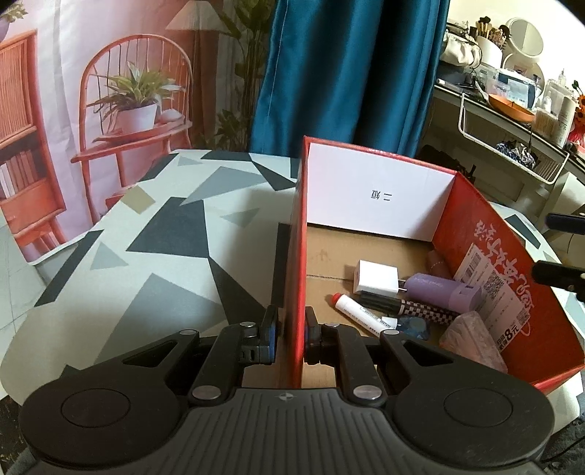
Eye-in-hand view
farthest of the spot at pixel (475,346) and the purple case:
The purple case
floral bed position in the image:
No floral bed visible
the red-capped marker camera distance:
10.5 inches
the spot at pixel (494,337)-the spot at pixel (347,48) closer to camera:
The spot at pixel (494,337)
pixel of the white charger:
(377,278)
